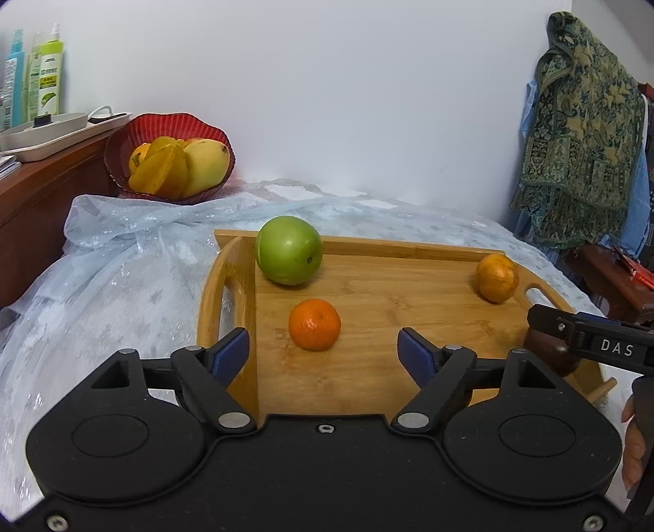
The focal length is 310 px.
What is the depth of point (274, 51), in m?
0.484
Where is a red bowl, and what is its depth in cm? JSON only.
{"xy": [123, 143], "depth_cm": 38.7}
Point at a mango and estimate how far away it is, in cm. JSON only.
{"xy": [204, 165], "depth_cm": 39.5}
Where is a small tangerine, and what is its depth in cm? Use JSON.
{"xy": [314, 324], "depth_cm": 20.0}
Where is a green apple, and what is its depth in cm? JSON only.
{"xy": [288, 250], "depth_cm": 24.0}
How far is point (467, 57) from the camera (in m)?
0.524
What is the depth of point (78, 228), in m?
0.264
